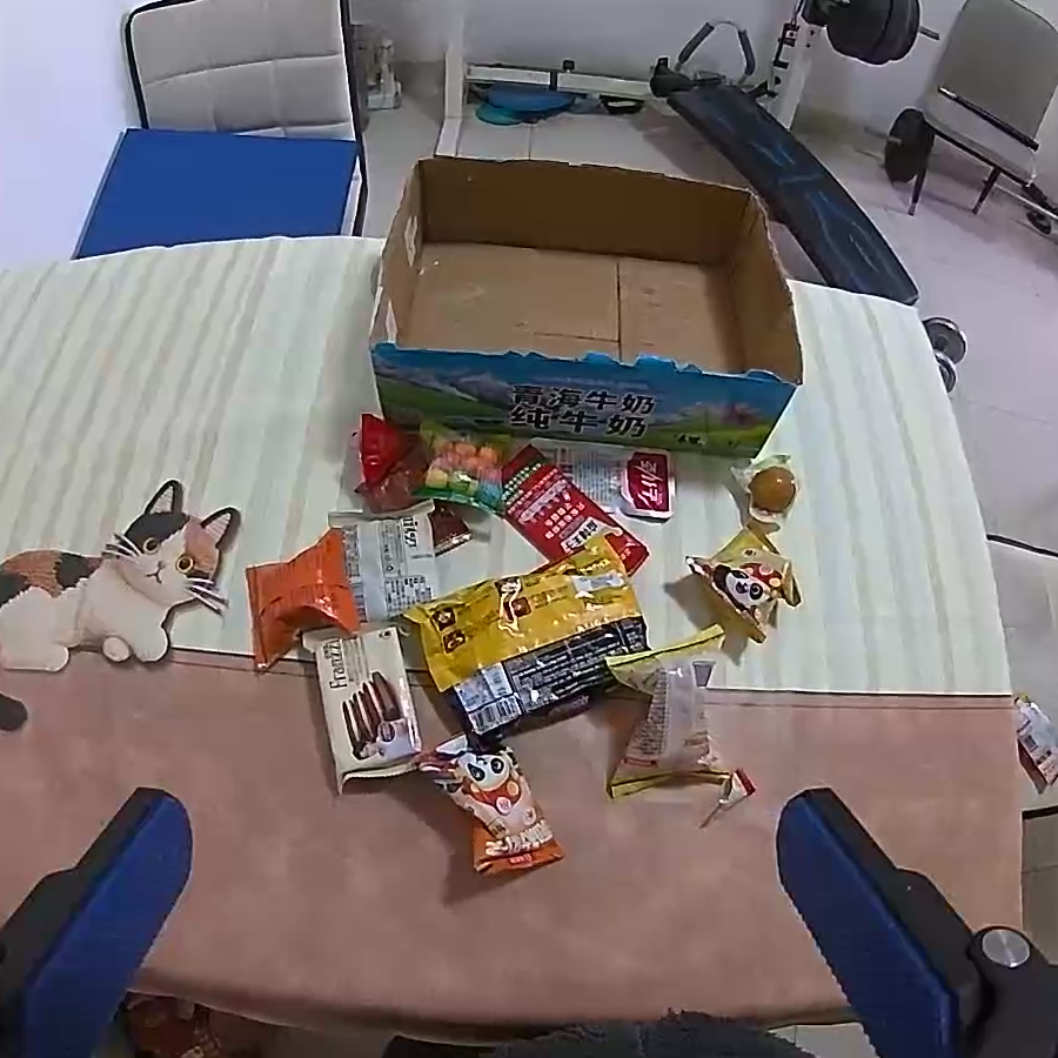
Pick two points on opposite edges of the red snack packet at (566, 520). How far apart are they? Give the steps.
Actual span ~ 4.6 cm
Opposite edges: (540, 550), (589, 496)
Apparent span = sqrt((589 - 540)**2 + (550 - 496)**2) = 73 px
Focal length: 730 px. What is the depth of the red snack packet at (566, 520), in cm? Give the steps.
Distance from the camera = focal length * actual span / apparent span = 730 * 4.6 / 73 = 46.0 cm
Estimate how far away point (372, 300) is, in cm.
52.7
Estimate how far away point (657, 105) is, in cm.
184.7
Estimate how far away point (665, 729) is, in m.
0.357
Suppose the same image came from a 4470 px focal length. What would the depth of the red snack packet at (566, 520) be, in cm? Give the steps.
Distance from the camera = focal length * actual span / apparent span = 4470 * 4.6 / 73 = 281.7 cm
